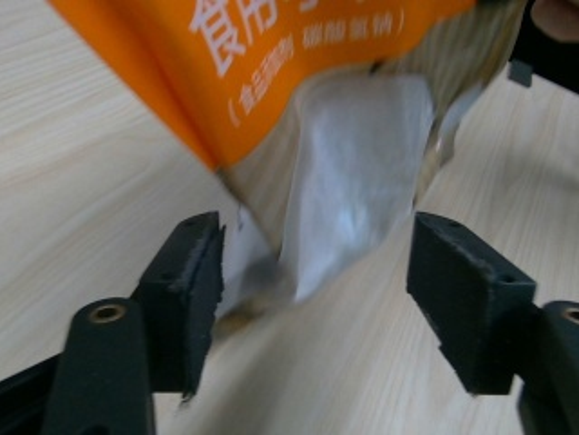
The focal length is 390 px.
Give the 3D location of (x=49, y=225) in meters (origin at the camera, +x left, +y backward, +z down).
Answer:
(0.097, -0.157, 0.003)

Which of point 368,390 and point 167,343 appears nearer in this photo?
point 167,343

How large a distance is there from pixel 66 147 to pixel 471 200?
0.219 m

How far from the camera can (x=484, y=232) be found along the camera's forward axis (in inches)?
8.47

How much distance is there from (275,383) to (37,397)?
0.298ft

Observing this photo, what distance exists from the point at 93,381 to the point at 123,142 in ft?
0.544

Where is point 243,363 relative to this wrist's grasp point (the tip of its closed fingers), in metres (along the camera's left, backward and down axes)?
(0.024, -0.027, 0.045)

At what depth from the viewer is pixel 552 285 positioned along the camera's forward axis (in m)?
0.202

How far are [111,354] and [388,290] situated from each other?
13.9cm

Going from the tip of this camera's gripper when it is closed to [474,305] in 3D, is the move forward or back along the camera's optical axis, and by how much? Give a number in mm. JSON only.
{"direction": "back", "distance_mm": 36}

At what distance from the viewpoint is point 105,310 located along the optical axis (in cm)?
6.7

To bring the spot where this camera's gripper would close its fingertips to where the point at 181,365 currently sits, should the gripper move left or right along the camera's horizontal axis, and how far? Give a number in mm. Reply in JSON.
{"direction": "left", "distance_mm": 27}

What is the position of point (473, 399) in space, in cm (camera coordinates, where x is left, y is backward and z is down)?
(-7.1, -15.3, 7.1)

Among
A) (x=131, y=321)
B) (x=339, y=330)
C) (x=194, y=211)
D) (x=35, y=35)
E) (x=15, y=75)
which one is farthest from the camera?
(x=35, y=35)

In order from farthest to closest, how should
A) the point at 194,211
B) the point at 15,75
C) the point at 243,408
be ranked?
the point at 15,75, the point at 194,211, the point at 243,408

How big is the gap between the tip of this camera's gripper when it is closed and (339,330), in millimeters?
60

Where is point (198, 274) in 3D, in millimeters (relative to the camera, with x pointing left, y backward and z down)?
(18, -75, 11)

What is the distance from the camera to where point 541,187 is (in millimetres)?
256

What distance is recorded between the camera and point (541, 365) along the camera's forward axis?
6.8 cm

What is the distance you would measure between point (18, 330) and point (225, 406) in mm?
74

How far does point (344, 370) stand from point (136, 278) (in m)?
0.087

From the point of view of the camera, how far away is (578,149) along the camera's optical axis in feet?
0.985

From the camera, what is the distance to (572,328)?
65mm

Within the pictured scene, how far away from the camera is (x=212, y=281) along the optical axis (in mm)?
89

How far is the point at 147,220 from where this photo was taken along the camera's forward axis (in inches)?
6.69
